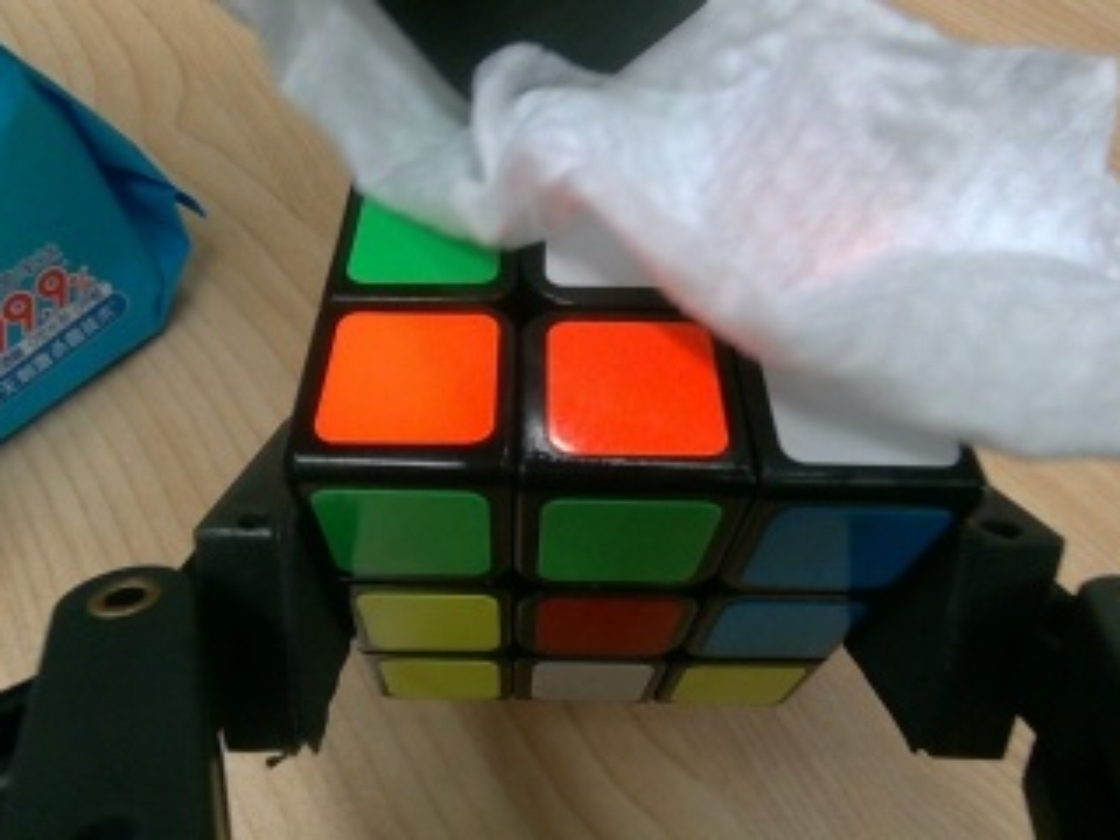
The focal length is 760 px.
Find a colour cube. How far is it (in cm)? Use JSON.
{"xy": [621, 523], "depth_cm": 5.6}
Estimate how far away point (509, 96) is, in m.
0.066
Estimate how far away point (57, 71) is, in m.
0.239
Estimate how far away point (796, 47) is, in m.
0.069
